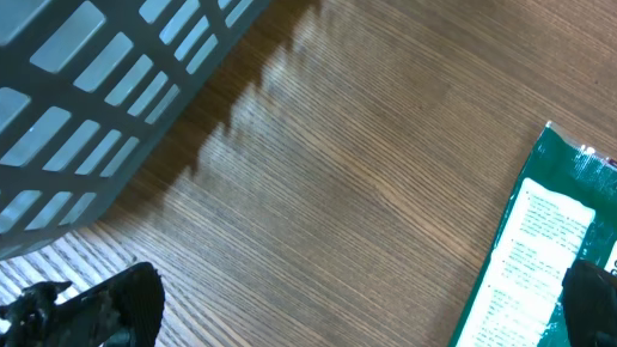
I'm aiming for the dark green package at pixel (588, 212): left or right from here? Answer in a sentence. Compared with the jaws, the dark green package at pixel (588, 212) is off to the right.
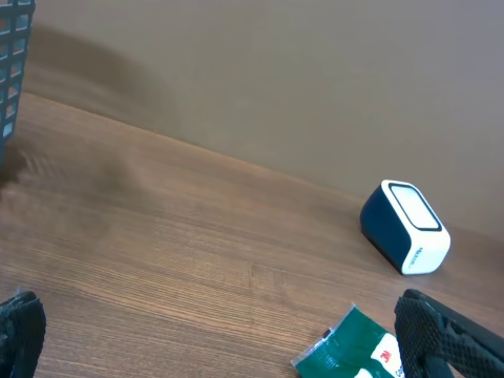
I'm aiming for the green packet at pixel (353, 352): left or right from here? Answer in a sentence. Compared with the jaws, the green packet at pixel (353, 352) is off to the right.
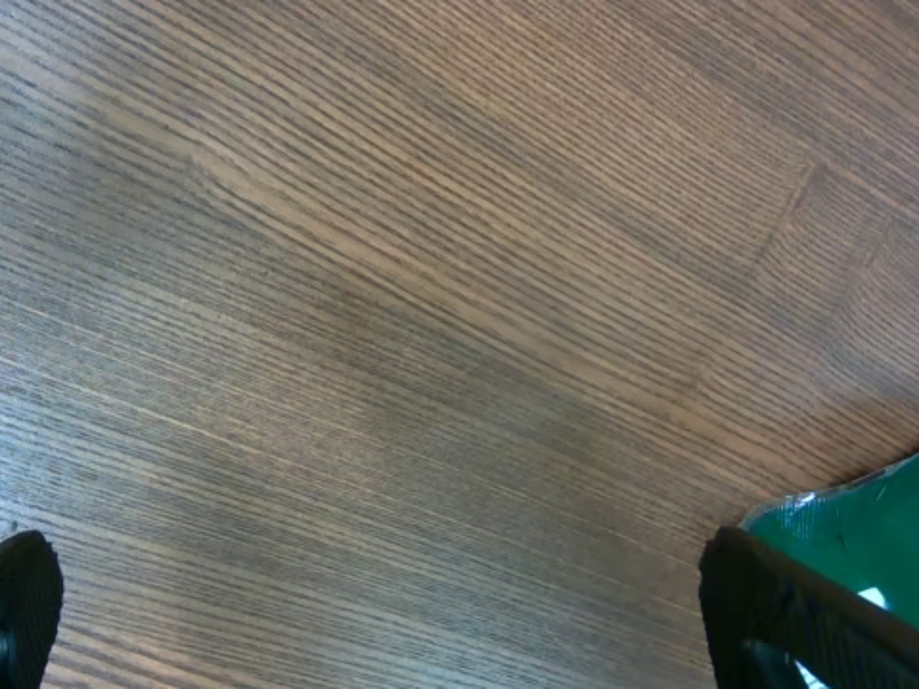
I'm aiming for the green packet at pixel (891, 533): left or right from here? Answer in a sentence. Compared with the jaws, the green packet at pixel (891, 533) is off to the right.
